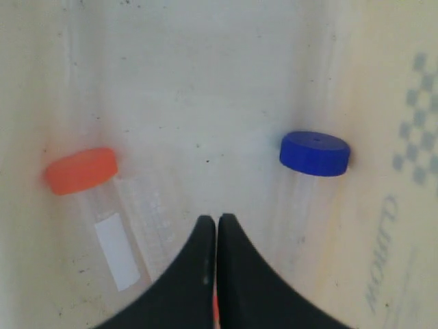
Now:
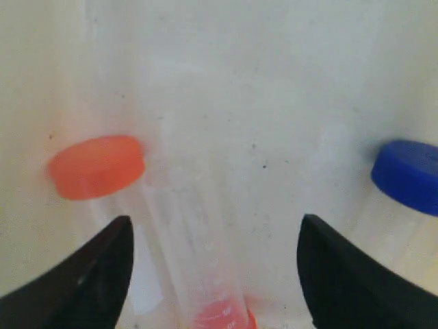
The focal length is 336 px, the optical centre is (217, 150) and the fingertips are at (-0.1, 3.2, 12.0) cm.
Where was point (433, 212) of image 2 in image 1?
[321, 173]
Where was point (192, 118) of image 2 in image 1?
[152, 129]
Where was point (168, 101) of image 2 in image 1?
[132, 119]
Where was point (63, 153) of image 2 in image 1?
[56, 161]
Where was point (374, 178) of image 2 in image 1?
[281, 159]
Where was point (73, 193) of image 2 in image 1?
[63, 190]
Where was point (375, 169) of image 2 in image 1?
[281, 153]
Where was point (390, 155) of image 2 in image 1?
[289, 141]
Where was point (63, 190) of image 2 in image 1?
[55, 189]
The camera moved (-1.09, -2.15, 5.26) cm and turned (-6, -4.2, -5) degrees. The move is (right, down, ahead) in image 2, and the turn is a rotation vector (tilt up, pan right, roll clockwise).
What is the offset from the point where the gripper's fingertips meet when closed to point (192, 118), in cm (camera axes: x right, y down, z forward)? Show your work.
Same point in image 1: (152, 129)
Lens distortion: small
Without the rotation = (152, 129) rotated by (6, 4.2, 5) degrees = (180, 89)
Disparity in y = 89 - 118 = -29 px
Pixels from centre = 89 - 150 = -61 px
Depth = (focal length * move down - pixels from centre * move ahead) / disparity = (336 * (-2.15) - (-61) * 5.26) / (-29) = (-722.4 - (-320.86)) / (-29) = -401.54 / (-29) = 13.8 cm
Right of the camera = (x - centre x) * depth / focal length = (192 - 217) * 13.8 / 336 = -1.0 cm
Down from the camera = (y - centre y) * depth / focal length = (118 - 150) * 13.8 / 336 = -1.3 cm
Offset = (right, down, depth) - fingertips = (-1.0, -1.3, 13.8) - (-0.1, 3.2, 12.0) = (-0.9, -4.5, 1.8) cm
Between the fingers? no
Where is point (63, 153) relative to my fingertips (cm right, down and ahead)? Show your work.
Same point in image 1: (56, 161)
Lens distortion: small
Without the rotation = (56, 161) rotated by (6, 4.2, 5) degrees = (86, 113)
Disparity in y = 113 - 153 = -40 px
Pixels from centre = 113 - 150 = -37 px
Depth = (focal length * move down - pixels from centre * move ahead) / disparity = (336 * (-2.15) - (-37) * 5.26) / (-40) = (-722.4 - (-194.62)) / (-40) = -527.78 / (-40) = 13.2 cm
Right of the camera = (x - centre x) * depth / focal length = (63 - 217) * 13.2 / 336 = -6.0 cm
Down from the camera = (y - centre y) * depth / focal length = (153 - 150) * 13.2 / 336 = 0.1 cm
Offset = (right, down, depth) - fingertips = (-6.0, 0.1, 13.2) - (-0.1, 3.2, 12.0) = (-5.9, -3.1, 1.2) cm
Between the fingers? no
